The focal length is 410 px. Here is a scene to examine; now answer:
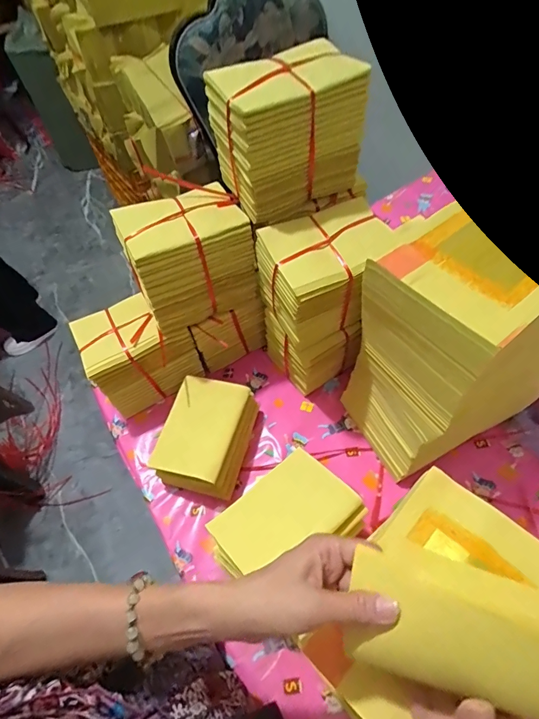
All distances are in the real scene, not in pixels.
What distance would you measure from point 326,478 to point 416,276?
0.271 meters

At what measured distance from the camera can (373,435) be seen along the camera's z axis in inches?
24.43

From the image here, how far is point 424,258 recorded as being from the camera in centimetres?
43.3

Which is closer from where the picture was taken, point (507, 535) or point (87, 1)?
point (507, 535)

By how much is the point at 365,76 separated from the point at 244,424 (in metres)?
0.478

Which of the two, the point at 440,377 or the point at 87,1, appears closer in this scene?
the point at 440,377

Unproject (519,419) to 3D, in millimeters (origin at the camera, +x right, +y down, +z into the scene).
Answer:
(391, 95, 638)

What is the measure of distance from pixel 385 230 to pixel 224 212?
21.8cm

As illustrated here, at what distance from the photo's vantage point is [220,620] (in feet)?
0.957

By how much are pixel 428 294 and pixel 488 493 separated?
1.202 feet

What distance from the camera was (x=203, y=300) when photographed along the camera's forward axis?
1.954ft

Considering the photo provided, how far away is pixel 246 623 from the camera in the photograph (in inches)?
11.26

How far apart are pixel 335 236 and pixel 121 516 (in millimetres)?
1248

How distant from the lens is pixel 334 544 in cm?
31.3

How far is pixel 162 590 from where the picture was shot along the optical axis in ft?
1.009

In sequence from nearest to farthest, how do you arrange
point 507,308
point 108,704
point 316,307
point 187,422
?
1. point 108,704
2. point 507,308
3. point 316,307
4. point 187,422

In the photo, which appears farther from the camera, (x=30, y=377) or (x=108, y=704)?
(x=30, y=377)

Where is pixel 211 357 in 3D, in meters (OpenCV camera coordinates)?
(-0.100, -0.003, 0.706)

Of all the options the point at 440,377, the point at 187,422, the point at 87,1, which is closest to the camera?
the point at 440,377

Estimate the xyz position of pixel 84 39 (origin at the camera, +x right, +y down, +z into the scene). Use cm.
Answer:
(-60.3, -104.3, 132.5)

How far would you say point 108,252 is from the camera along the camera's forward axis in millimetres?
2028

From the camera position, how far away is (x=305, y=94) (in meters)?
0.437

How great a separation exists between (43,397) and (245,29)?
1.398 m
